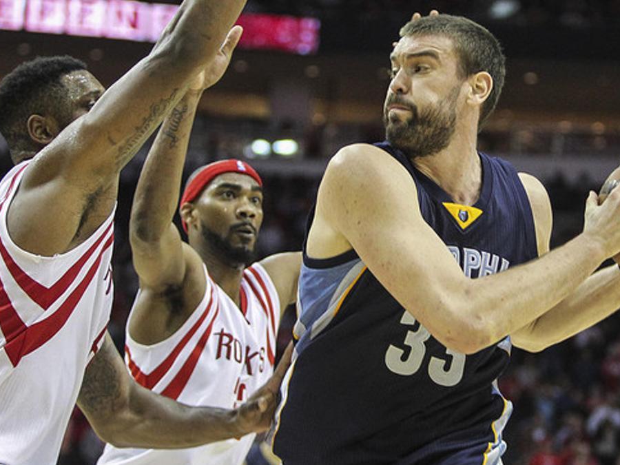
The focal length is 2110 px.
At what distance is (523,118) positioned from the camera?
55.4 metres

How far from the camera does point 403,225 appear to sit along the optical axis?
5876mm

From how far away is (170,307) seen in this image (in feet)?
30.2

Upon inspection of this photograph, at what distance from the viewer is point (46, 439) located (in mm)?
5867

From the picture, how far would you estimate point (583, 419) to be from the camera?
2862cm

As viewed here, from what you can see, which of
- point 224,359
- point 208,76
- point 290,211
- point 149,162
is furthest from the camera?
point 290,211

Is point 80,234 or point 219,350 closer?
point 80,234

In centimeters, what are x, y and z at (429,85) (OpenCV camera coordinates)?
(37, -46, 656)

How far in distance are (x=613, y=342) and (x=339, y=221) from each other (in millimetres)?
27582

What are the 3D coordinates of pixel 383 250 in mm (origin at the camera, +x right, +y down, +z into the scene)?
(203, 50, 5841)

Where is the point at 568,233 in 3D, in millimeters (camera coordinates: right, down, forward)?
(4829, 13, 39338)

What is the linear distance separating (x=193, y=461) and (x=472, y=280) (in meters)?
3.42

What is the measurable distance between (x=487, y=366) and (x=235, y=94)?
153 feet

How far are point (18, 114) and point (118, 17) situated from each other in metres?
34.9

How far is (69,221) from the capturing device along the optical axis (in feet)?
18.5

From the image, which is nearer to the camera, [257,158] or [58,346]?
[58,346]

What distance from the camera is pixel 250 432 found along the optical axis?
740 centimetres

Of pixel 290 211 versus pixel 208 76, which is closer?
pixel 208 76

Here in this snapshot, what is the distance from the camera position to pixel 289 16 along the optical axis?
143 ft

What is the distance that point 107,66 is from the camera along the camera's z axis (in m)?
47.1

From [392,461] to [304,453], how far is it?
28 centimetres

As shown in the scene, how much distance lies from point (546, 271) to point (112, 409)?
6.86 feet

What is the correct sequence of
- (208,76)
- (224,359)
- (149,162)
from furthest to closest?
(224,359) → (149,162) → (208,76)
